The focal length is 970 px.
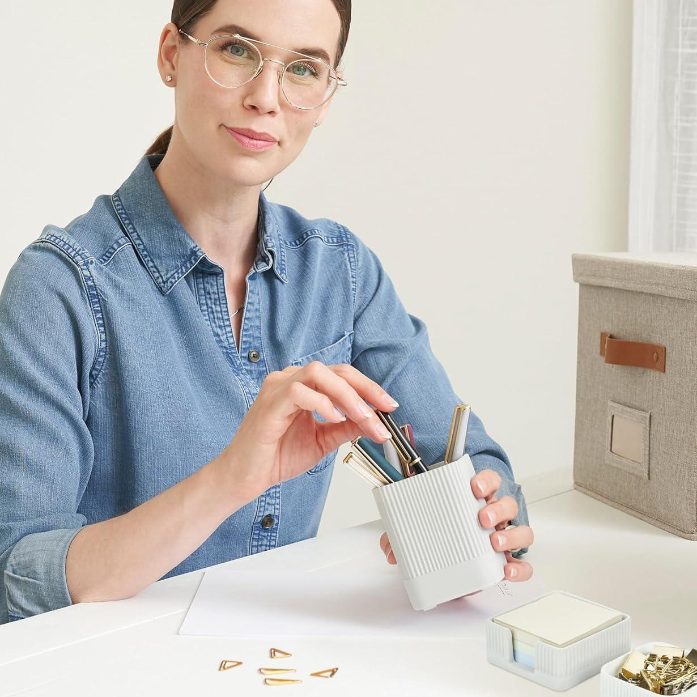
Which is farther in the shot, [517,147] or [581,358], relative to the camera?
[517,147]

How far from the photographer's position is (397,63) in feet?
6.88

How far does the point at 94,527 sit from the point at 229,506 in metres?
0.11

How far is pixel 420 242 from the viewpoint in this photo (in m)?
2.12

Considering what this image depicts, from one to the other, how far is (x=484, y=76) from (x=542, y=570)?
4.60 feet

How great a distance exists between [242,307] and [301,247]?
12 centimetres

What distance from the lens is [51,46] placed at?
2.04 meters

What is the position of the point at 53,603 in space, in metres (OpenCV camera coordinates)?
(-0.22, 0.19, 0.74)

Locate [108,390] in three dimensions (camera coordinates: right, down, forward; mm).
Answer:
(-222, 38, 901)

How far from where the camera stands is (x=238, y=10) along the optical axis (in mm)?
914

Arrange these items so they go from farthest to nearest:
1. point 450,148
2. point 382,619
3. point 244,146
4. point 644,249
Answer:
point 450,148
point 644,249
point 244,146
point 382,619

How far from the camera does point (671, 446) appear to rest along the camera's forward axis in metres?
0.89

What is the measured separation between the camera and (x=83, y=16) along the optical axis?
2.09 metres

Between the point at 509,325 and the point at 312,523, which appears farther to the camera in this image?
the point at 509,325

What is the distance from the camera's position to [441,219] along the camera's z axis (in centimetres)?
209

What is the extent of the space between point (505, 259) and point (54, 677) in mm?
1538

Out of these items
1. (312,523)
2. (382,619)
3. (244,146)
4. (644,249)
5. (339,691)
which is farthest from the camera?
(644,249)

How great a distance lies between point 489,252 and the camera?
6.65ft

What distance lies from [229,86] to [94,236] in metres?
0.19

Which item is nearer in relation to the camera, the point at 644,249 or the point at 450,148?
the point at 644,249

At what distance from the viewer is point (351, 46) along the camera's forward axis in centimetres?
215

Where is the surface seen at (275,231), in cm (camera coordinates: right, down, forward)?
(-8, -13, 106)

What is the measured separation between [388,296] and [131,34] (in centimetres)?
135
